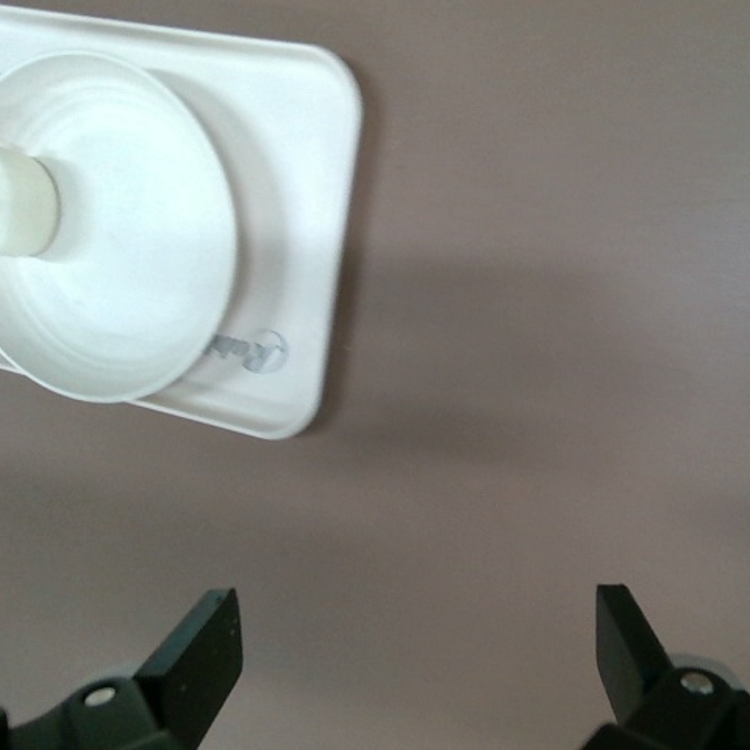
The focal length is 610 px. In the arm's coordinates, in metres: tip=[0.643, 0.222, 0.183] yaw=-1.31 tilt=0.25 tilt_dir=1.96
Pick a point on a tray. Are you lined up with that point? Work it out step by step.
Tray: pixel (275, 105)
Where the gripper would land: (515, 437)
Error right in the image ≈ -0.133 m
Error up in the image ≈ 0.185 m
Image right, in the arm's axes = (cos(yaw), sin(yaw)) = (cos(-1.31), sin(-1.31)) = (0.258, -0.966)
Image up, in the arm's axes = (-sin(yaw), cos(yaw)) = (0.966, 0.258)
Move = error right × image right + error up × image up = -0.133 × (0.258, -0.966) + 0.185 × (0.966, 0.258) = (0.144, 0.176) m
Target = tip + move = (0.643, 0.222) + (0.144, 0.176) = (0.787, 0.398) m
Distance to move = √(0.144² + 0.176²) = 0.227 m
Lined up (within 0.02 m)? 0.227 ≥ 0.02, so no
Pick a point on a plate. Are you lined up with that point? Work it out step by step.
Plate: pixel (105, 316)
Where the gripper would land: (515, 437)
Error right in the image ≈ -0.261 m
Error up in the image ≈ 0.068 m
Image right, in the arm's axes = (cos(yaw), sin(yaw)) = (cos(-1.31), sin(-1.31)) = (0.258, -0.966)
Image up, in the arm's axes = (-sin(yaw), cos(yaw)) = (0.966, 0.258)
Move = error right × image right + error up × image up = -0.261 × (0.258, -0.966) + 0.068 × (0.966, 0.258) = (-0.002, 0.270) m
Target = tip + move = (0.643, 0.222) + (-0.002, 0.270) = (0.641, 0.492) m
Distance to move = √((-0.002)² + 0.270²) = 0.270 m
Lined up (within 0.02 m)? 0.270 ≥ 0.02, so no
